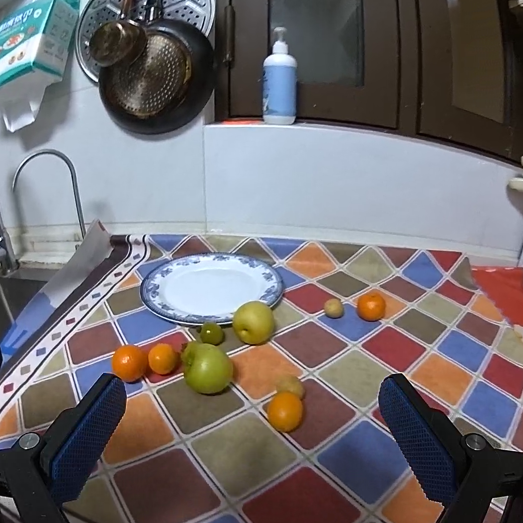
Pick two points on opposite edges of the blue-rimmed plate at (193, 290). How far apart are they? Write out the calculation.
Real span ~ 21.5 cm
Edge pixels: (140, 291), (282, 286)
Span in pixels = sqrt((282 - 140)**2 + (291 - 286)**2) = 142 px
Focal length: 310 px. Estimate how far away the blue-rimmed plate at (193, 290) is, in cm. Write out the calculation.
Depth = focal length * real span / span in pixels = 310 * 21.5 / 142 = 46.9 cm
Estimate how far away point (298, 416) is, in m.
0.25
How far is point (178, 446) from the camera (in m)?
0.24
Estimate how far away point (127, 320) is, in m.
0.40
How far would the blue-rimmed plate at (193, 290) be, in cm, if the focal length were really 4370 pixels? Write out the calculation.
Depth = focal length * real span / span in pixels = 4370 * 21.5 / 142 = 661.7 cm
